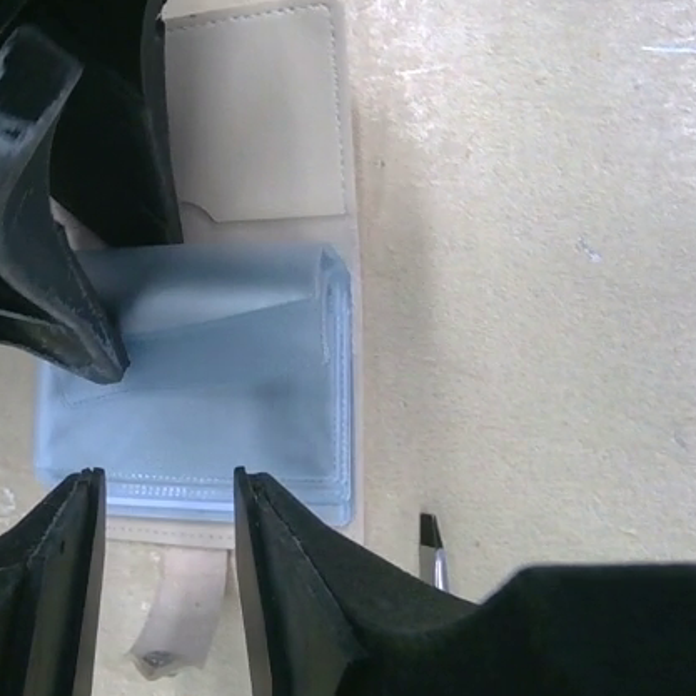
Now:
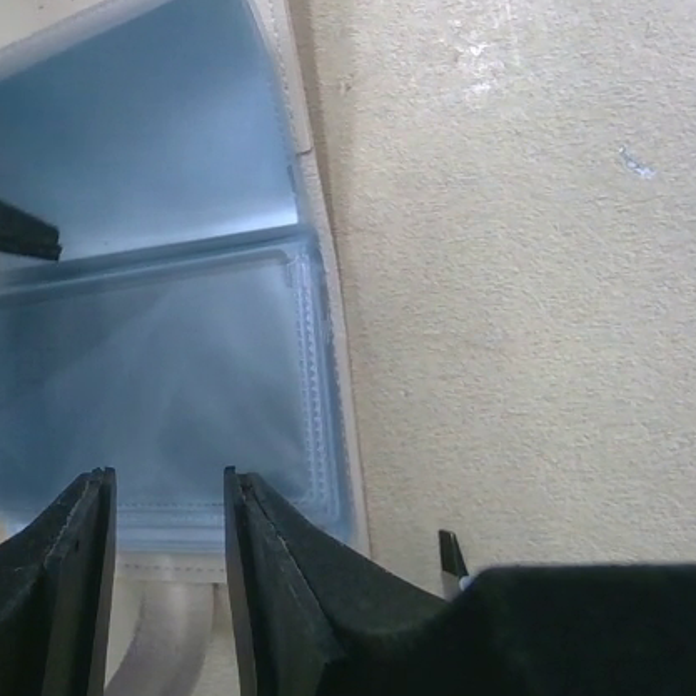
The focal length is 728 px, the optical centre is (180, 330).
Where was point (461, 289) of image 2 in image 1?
[455, 328]
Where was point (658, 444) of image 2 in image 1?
[588, 456]
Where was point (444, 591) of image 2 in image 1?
[422, 565]
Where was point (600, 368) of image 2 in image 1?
[552, 396]
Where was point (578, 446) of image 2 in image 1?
[531, 454]
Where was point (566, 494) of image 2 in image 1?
[519, 490]
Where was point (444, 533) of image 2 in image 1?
[426, 515]
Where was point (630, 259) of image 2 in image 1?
[579, 318]
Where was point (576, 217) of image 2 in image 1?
[544, 284]
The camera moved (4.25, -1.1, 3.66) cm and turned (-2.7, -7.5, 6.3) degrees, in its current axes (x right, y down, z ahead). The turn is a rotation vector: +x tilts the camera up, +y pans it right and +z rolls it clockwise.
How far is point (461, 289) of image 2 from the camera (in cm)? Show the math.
Same point in image 1: (455, 328)
Lens distortion: small
With the camera's turn undone = (455, 328) rotated by (2.7, 7.5, -6.3) degrees = (567, 255)
Shift in x = 567 − 461 = 106 px
Pixels from centre = 567 − 180 = 387 px
Depth = (focal length × move right − pixels from centre × move ahead) ÷ shift = (728 × 4.25 − 387 × 3.66) ÷ 106 = (3094 − 1416.42) ÷ 106 = 1677.58 ÷ 106 = 15.8 cm
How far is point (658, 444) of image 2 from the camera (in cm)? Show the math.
Same point in image 1: (588, 456)
Lens distortion: small
With the camera's turn undone = (588, 456) rotated by (2.7, 7.5, -6.3) degrees = (732, 376)
Shift in x = 732 − 658 = 74 px
Pixels from centre = 732 − 180 = 552 px
Depth = (focal length × move right − pixels from centre × move ahead) ÷ shift = (728 × 4.25 − 552 × 3.66) ÷ 74 = (3094 − 2020.32) ÷ 74 = 1073.68 ÷ 74 = 14.5 cm
